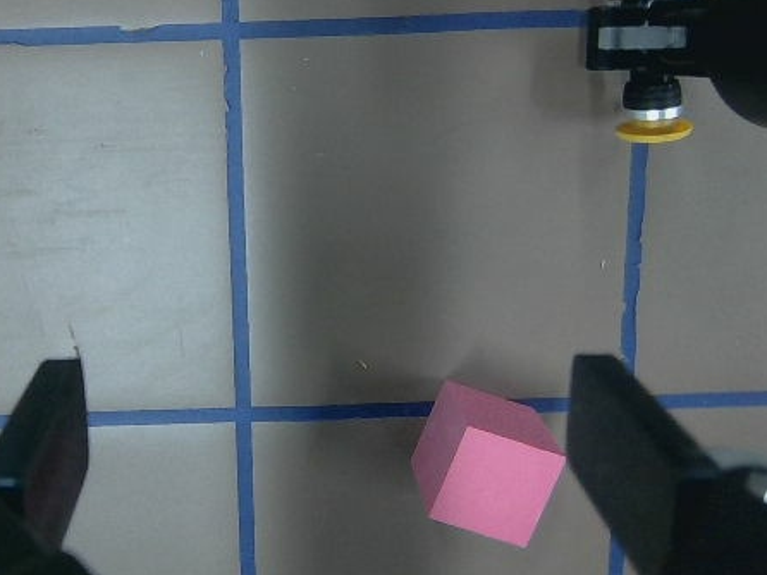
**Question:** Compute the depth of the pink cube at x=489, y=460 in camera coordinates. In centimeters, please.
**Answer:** 43.7 centimeters.

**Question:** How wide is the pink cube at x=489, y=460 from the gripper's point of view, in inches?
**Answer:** 3.1 inches.

